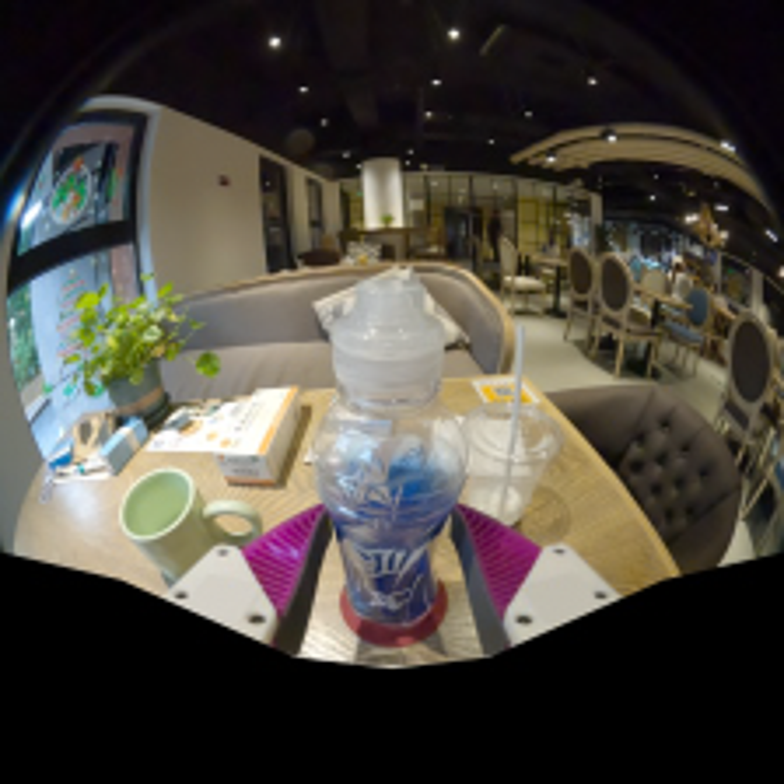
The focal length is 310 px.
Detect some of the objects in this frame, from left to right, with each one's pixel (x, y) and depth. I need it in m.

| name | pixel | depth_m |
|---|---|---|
| green ceramic mug | [162, 512] | 0.244 |
| white cardboard box | [253, 449] | 0.322 |
| gray sofa | [267, 334] | 1.377 |
| clear plastic cup | [502, 481] | 0.239 |
| wooden dining chair | [512, 281] | 3.387 |
| gray cushion | [526, 285] | 3.343 |
| wooden dining chair | [582, 271] | 2.222 |
| wooden dining chair | [614, 274] | 1.763 |

